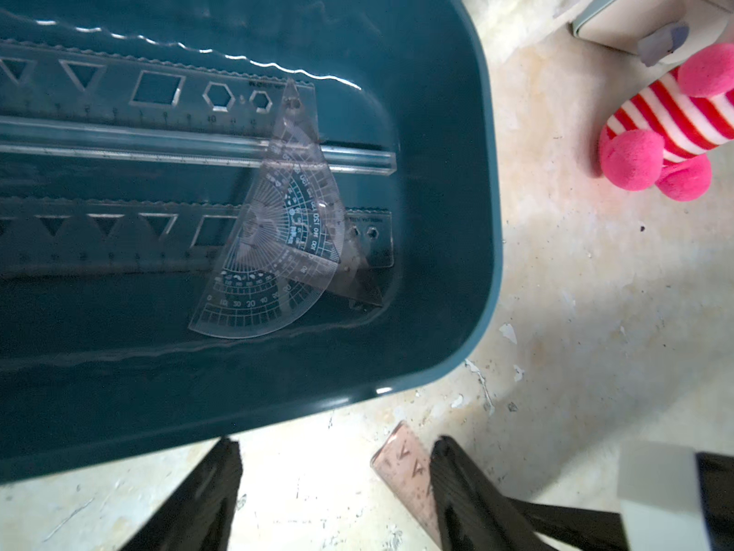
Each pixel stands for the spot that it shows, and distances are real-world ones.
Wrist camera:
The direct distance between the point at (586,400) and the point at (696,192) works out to 19.1 cm.
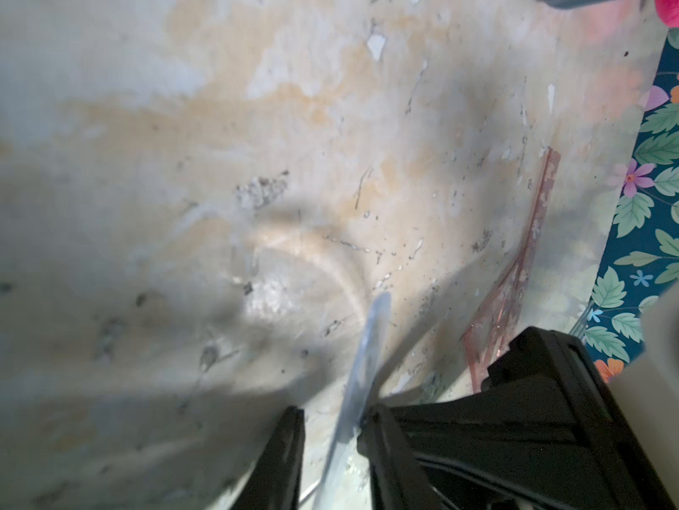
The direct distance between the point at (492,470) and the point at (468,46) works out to 13.9 cm.
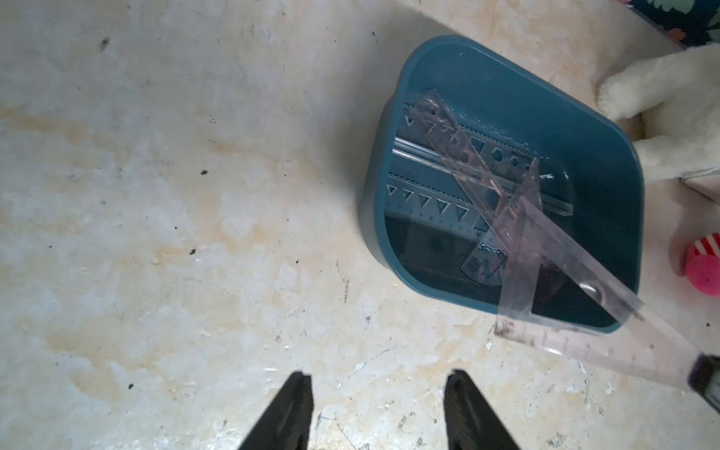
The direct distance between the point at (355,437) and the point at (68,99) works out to 27.7 cm.
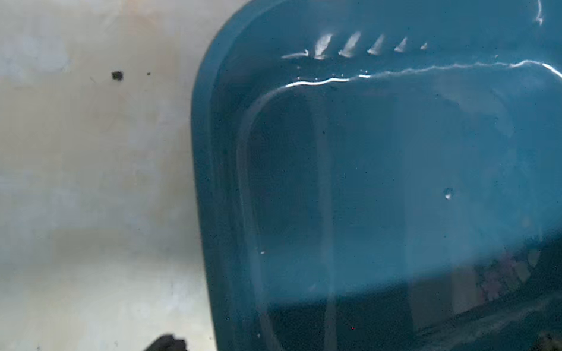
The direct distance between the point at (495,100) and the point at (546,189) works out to 5.9 cm.
